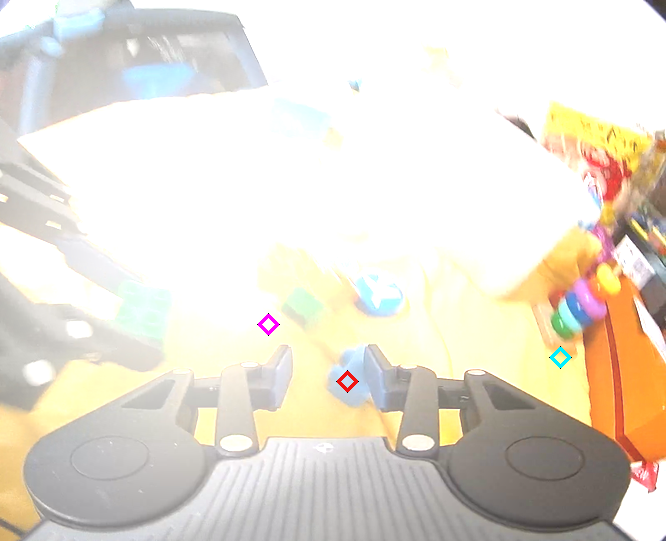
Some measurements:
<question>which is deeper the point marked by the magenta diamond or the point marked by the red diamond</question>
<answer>the point marked by the magenta diamond</answer>
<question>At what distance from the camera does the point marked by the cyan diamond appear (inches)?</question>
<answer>approx. 10.1 inches</answer>
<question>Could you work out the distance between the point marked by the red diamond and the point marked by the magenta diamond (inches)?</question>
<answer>approx. 2.3 inches</answer>
